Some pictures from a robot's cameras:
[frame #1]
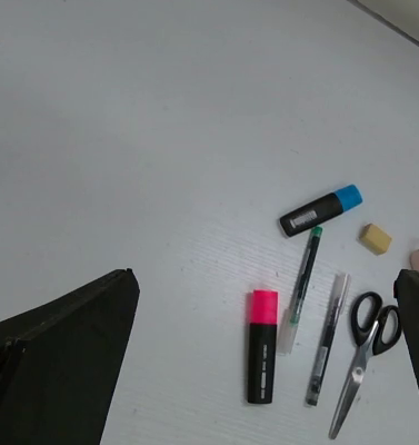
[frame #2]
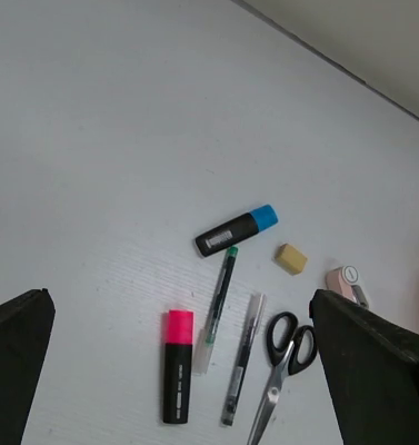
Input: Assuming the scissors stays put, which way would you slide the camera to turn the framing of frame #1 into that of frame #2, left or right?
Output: right
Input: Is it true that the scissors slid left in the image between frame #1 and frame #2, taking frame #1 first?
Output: yes
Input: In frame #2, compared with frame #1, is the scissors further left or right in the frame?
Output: left
